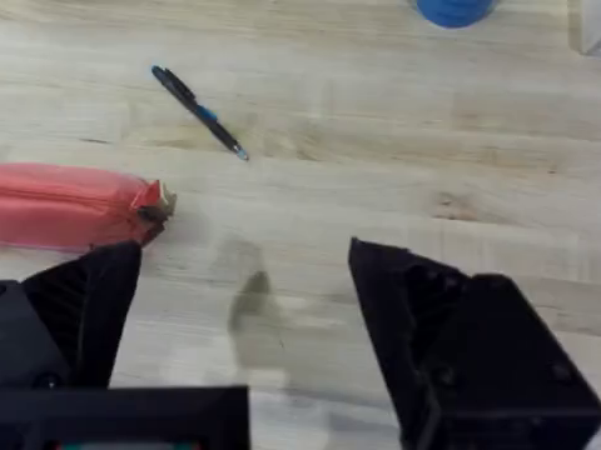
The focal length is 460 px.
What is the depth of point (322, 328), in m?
0.427
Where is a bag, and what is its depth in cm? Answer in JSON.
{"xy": [24, 204], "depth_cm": 39.3}
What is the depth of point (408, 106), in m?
0.461
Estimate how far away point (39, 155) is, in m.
0.491
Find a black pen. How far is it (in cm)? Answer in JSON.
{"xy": [199, 113], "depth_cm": 47.6}
